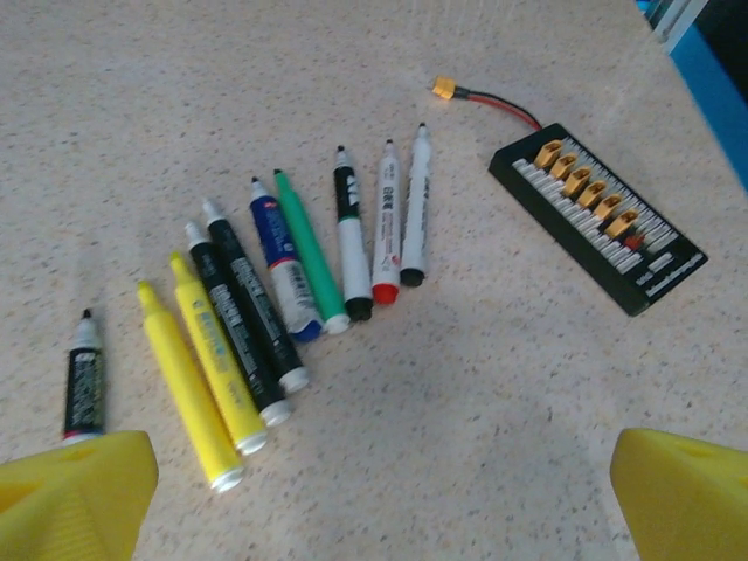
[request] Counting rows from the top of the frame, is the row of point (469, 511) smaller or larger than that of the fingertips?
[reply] The row number is larger for point (469, 511).
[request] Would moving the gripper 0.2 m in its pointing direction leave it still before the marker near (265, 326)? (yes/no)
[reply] No.
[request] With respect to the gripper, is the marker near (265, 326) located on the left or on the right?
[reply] That's left.
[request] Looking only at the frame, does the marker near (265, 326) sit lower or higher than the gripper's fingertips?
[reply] The marker near (265, 326) is higher in the frame.
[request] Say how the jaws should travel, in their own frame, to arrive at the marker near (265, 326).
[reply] The fingertips will meet the marker near (265, 326) after a gripper-frame move of 0.060 m to the left, 0.055 m down and 0.139 m forward.
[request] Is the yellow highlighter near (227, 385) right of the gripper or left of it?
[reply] Easy: left.
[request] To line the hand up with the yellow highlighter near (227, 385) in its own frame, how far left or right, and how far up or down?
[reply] Move 0.076 m to the left and 0.072 m down.
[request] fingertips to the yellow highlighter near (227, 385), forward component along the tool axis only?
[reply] About 0.113 m, forward only.
